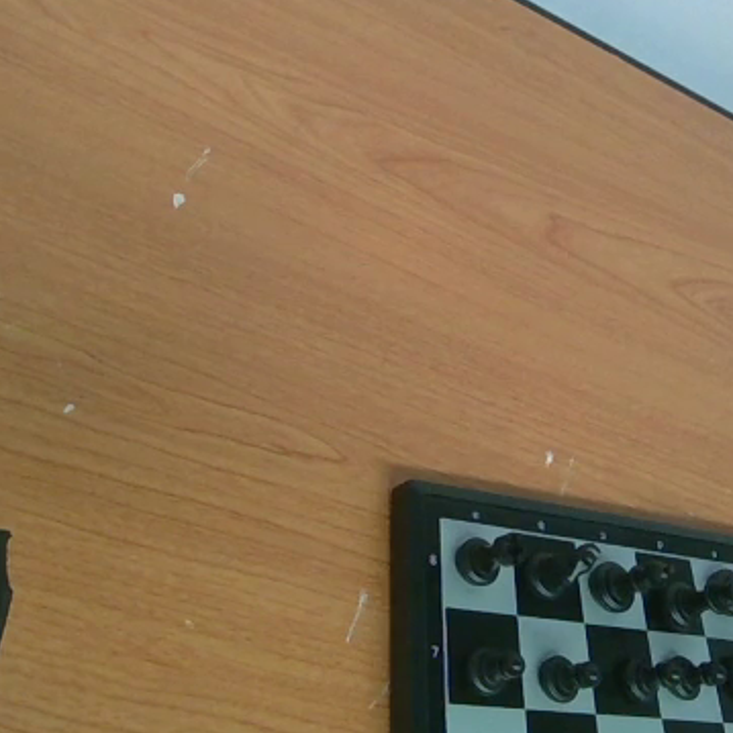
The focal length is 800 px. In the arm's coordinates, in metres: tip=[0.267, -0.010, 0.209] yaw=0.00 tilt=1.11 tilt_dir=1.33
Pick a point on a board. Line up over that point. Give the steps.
Board: at (448, 617)
Going straight down, the gripper lands at: (95, 712)
Gap right in the picture ≈ 0.117 m
Gap up in the picture ≈ 0.035 m
Picture right, in the arm's axes = (cos(yaw), sin(yaw)) = (cos(0.00), sin(0.00)) = (1.000, 0.000)
Picture up, in the arm's axes = (-sin(yaw), cos(yaw)) = (0.000, 1.000)
Move = gap right × picture right + gap up × picture up = 0.117 × (1.000, 0.000) + 0.035 × (0.000, 1.000) = (0.117, 0.035) m
New position = tip + move = (0.267, -0.010) + (0.117, 0.035) = (0.384, 0.025) m
Length of the move = √(0.117² + 0.035²) = 0.122 m
Already lined up (within 0.02 m)? 0.122 ≥ 0.02, so no
